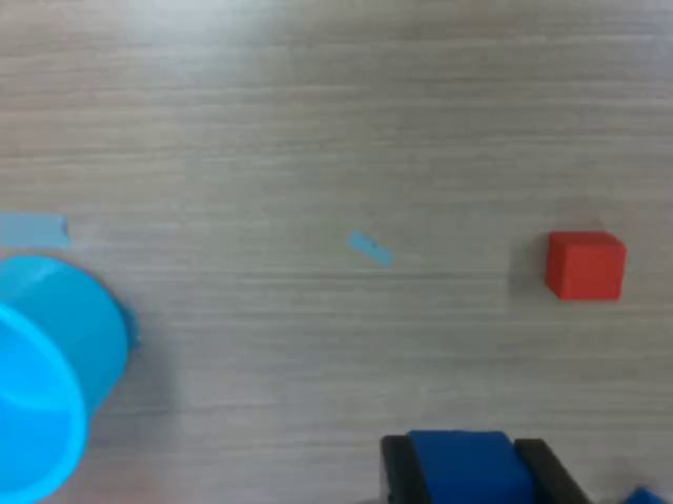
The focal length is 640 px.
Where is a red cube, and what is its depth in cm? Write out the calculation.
Position in the image: (585, 259)
Opposite edges: (547, 266), (624, 266)
Apparent size = 624 - 547 = 77 px
Actual size ≈ 3.3 cm
Distance from the camera = focal length × actual size / apparent size = 640 × 3.3 / 77 = 27.4 cm
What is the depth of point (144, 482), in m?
0.35
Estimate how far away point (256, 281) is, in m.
0.31
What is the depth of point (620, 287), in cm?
27.6
